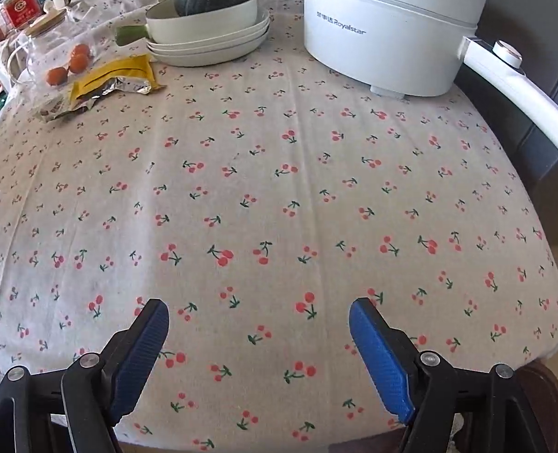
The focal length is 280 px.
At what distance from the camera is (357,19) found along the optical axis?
22.1 cm

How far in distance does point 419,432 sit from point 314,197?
18.1 cm

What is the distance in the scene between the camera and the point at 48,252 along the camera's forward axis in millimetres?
193

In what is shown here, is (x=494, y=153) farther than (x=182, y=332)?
Yes

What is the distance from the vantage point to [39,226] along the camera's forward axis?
206mm

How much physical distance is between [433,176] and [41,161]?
16.77 inches

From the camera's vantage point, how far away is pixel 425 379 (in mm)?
65

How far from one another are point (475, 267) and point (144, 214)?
26.6 cm

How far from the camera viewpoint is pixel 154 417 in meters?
0.13

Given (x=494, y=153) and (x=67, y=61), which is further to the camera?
(x=67, y=61)

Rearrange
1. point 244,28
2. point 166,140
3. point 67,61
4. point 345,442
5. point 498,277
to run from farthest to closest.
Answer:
point 67,61, point 244,28, point 166,140, point 498,277, point 345,442

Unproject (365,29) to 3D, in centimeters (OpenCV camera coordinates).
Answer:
(9.0, -19.5, 22.5)

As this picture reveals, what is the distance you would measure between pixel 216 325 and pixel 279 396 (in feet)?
0.19

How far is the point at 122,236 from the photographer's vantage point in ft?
0.66

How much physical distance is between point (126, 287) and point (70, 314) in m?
0.06

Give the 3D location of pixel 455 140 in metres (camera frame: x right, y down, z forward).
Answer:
(0.194, -0.093, 0.258)

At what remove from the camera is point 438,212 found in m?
0.21

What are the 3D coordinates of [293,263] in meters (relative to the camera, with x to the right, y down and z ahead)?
(0.009, 0.024, 0.185)

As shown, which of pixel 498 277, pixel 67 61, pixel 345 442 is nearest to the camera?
pixel 345 442

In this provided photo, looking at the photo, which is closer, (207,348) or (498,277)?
(207,348)

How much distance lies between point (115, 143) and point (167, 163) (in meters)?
0.09

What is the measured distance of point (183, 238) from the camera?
0.632ft

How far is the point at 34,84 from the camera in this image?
13.72 inches
